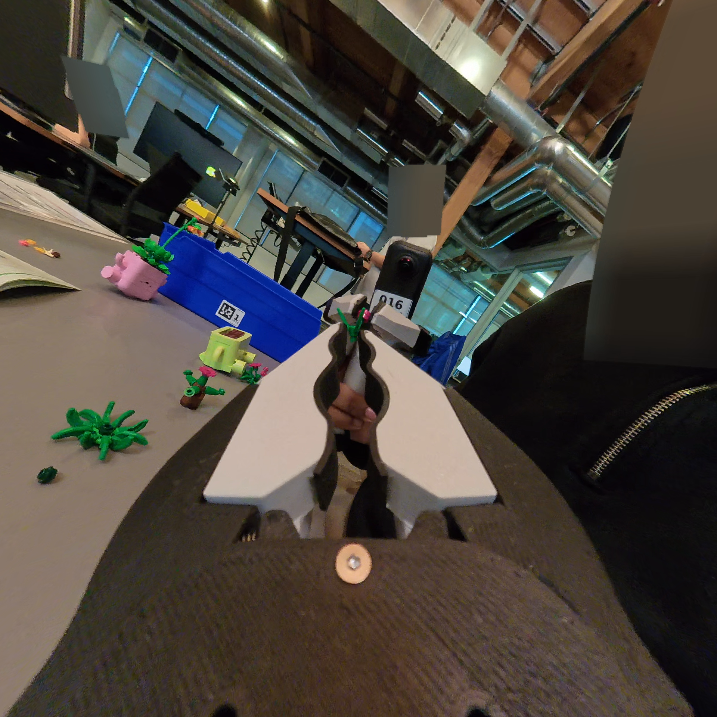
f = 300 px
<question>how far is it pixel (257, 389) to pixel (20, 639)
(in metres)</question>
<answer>Looks like 0.120 m.</answer>
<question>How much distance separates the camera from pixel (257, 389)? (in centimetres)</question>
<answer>Roughly 9.3 cm.</answer>
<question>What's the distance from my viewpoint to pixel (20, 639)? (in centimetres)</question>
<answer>That's 10.2 cm.</answer>
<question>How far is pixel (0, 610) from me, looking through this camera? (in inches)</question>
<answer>Estimated at 4.1 in.</answer>
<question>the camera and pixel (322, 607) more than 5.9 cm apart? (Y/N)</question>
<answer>N</answer>
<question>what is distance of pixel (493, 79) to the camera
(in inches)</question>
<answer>The depth is 85.1 in.</answer>
